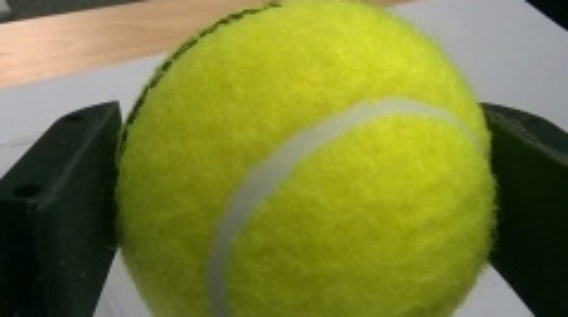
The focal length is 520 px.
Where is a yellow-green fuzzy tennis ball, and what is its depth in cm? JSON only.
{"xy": [306, 189], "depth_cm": 7.3}
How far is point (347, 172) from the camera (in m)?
0.074
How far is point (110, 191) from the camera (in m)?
0.099
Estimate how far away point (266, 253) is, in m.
0.076
